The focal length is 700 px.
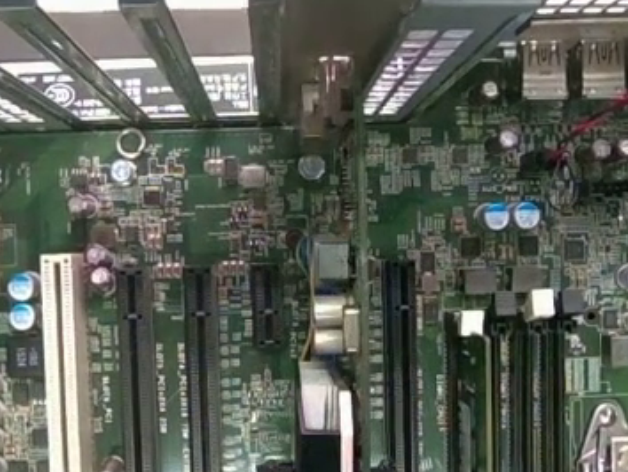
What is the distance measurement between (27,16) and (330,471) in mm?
95

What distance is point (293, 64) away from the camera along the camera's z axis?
0.501 feet

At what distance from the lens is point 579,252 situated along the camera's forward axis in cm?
22.4

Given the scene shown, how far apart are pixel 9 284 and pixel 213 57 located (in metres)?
0.11

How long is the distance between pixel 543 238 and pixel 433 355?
0.05 meters

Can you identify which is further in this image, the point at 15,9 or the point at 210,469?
the point at 210,469

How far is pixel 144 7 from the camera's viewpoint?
0.12 meters

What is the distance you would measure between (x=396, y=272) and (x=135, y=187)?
3.38 inches

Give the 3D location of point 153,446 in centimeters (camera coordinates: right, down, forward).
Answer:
(-5.0, 6.6, 21.5)

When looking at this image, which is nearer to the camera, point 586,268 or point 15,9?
point 15,9

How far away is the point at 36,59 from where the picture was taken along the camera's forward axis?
0.14 meters

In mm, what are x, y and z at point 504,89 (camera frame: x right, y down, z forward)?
(58, -44, 216)

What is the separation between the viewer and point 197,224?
0.22 m

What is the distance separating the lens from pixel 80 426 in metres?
0.20

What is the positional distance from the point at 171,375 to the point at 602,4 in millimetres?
160

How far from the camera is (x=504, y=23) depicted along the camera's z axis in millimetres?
128

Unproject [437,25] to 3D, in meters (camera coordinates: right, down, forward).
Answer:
(0.022, -0.037, 0.126)

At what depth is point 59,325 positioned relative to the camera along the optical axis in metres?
0.20

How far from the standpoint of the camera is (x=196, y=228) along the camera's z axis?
21.9 centimetres

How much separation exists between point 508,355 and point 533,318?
0.02m
